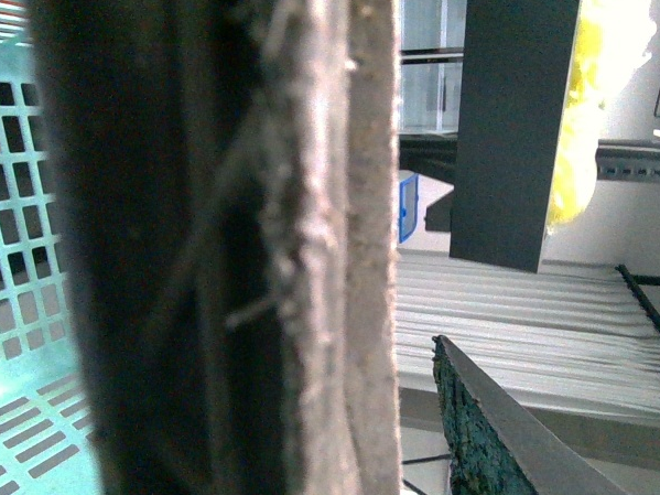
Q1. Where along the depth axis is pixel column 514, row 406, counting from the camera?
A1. 75 millimetres or so.

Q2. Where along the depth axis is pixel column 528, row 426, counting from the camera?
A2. 71 millimetres or so.

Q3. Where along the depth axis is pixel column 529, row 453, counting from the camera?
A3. 66 millimetres or so.

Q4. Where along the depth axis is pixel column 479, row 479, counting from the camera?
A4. 77 millimetres or so.

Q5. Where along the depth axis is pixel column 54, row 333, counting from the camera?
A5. 302 millimetres or so.

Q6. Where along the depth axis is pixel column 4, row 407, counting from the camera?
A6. 295 millimetres or so.

